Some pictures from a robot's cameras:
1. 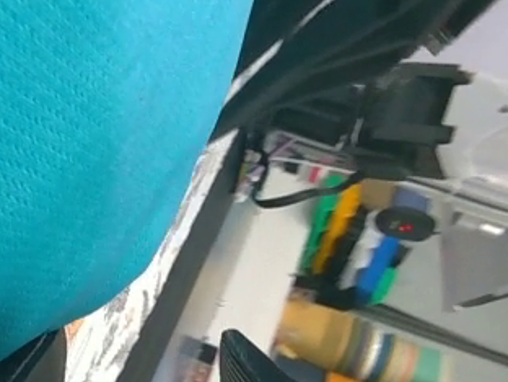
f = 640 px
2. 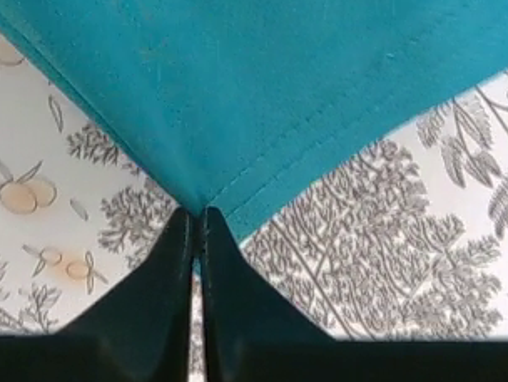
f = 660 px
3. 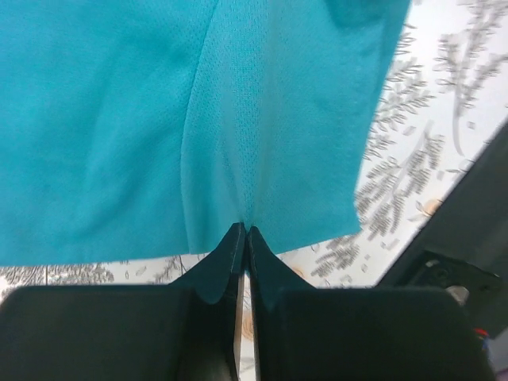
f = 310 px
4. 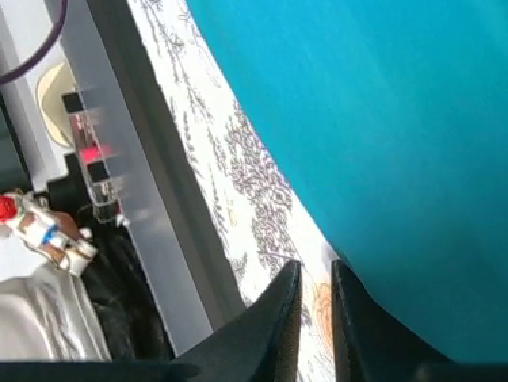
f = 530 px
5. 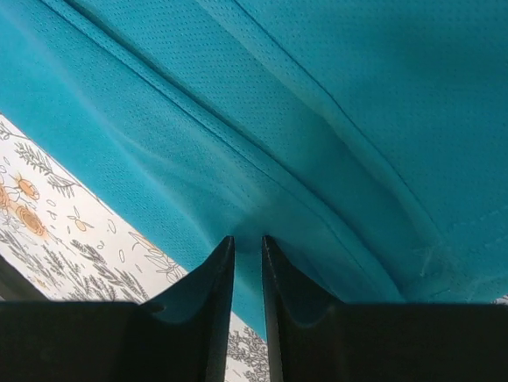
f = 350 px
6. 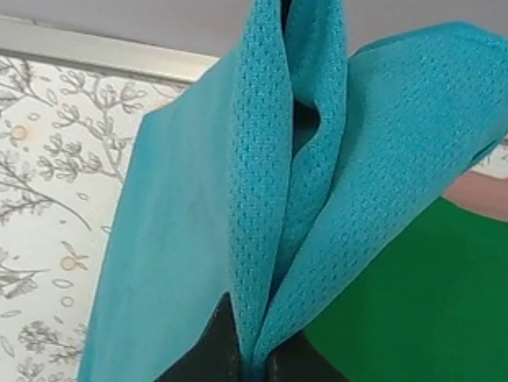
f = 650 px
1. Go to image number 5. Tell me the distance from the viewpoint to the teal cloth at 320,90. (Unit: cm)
10.3 centimetres
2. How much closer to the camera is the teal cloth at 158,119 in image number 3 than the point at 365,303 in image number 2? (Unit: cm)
5.7 centimetres
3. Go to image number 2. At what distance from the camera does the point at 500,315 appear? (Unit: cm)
22.0 centimetres
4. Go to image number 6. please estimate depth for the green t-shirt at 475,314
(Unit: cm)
33.1 centimetres
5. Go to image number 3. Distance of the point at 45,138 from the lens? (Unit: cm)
15.1 centimetres
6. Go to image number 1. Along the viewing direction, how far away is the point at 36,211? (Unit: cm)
10.9 centimetres
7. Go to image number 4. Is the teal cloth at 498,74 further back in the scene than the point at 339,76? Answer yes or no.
No
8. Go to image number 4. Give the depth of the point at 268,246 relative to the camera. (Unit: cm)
20.3 centimetres
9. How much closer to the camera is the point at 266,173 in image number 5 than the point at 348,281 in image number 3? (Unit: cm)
8.7 centimetres
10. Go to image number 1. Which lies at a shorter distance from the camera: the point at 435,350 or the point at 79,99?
The point at 79,99
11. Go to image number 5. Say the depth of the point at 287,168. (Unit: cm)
12.0 centimetres
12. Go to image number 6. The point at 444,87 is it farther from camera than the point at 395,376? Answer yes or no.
No
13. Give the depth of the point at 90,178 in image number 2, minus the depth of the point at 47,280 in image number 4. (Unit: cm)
-91.7 centimetres
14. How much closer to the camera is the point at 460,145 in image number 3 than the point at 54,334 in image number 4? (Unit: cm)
85.2 centimetres
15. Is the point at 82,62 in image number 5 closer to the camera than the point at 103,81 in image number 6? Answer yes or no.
Yes
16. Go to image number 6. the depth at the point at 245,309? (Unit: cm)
10.3 centimetres
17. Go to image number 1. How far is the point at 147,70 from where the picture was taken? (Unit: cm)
13.0 centimetres
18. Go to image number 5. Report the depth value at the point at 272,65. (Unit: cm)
10.5 centimetres
